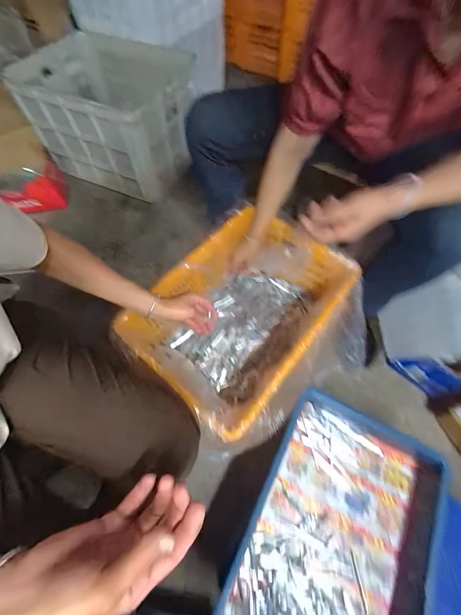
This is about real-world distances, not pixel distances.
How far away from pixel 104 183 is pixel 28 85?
0.35 m

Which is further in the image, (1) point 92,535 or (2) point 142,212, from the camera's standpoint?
(2) point 142,212

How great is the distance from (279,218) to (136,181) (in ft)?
2.11

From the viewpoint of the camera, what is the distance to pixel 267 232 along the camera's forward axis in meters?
0.71

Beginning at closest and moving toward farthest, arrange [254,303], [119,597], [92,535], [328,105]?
1. [119,597]
2. [92,535]
3. [328,105]
4. [254,303]

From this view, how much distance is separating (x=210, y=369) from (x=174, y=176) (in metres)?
0.73

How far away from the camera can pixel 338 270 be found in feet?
2.10

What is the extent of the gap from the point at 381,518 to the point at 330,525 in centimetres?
10.3

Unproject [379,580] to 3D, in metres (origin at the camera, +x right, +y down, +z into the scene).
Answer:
(0.257, 0.470, 0.460)

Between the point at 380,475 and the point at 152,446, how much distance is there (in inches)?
19.35

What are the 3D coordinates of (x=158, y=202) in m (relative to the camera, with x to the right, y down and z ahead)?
(-0.287, -0.421, 1.064)

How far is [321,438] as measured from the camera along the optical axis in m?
0.56

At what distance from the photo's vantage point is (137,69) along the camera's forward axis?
1024 mm

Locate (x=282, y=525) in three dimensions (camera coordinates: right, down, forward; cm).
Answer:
(9.6, 40.5, 49.7)

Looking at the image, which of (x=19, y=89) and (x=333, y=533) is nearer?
(x=333, y=533)

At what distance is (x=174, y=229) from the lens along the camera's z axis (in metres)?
1.05

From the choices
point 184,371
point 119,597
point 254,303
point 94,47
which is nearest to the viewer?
point 119,597

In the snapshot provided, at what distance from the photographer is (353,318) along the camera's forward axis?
0.68 metres

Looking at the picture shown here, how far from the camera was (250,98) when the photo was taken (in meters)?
0.57

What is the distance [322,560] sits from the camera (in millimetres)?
479

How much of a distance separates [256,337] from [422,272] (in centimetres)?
40.4

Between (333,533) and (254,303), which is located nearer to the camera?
(333,533)

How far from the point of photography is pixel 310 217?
411mm
